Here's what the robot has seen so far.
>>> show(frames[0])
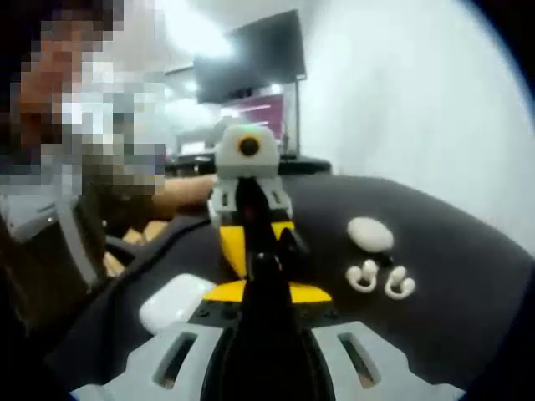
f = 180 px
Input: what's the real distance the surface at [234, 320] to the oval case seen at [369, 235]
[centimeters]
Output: 16.2
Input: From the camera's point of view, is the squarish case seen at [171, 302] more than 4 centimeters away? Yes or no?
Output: yes
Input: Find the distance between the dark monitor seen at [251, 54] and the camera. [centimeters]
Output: 56.6
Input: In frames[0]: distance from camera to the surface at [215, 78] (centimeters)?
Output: 71.8
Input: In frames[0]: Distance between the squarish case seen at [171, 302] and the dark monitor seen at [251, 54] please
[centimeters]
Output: 84.5
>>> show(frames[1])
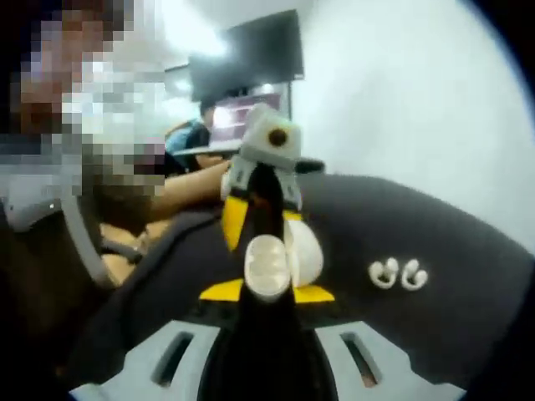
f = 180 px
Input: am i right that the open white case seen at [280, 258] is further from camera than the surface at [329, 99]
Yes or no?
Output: no
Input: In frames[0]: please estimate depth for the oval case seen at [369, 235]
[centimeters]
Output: 16.6
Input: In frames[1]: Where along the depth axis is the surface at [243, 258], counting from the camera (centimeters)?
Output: 16.7
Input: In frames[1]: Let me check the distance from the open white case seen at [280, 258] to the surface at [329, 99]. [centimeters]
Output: 127.8
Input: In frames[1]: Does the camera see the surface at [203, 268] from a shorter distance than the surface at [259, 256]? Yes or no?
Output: no
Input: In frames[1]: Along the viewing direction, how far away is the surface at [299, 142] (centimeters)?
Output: 21.1
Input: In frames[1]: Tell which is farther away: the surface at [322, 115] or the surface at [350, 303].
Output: surface at [322, 115]
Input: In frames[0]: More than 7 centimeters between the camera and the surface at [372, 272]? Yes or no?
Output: yes
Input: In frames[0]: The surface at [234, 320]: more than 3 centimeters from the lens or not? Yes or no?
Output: yes
